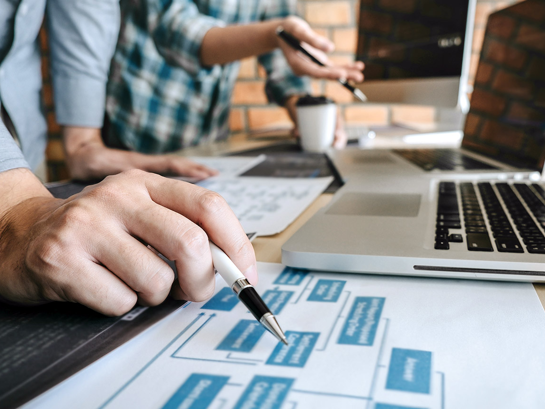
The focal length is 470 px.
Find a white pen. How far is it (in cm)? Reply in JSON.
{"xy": [245, 292], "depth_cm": 23.9}
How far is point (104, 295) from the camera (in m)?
0.24
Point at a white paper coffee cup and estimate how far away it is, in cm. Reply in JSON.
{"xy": [316, 124], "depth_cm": 73.3}
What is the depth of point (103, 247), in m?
0.24
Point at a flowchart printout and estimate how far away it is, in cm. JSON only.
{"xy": [341, 350], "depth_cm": 21.8}
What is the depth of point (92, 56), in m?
0.70
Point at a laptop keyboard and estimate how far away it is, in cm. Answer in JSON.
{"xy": [505, 227], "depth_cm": 31.3}
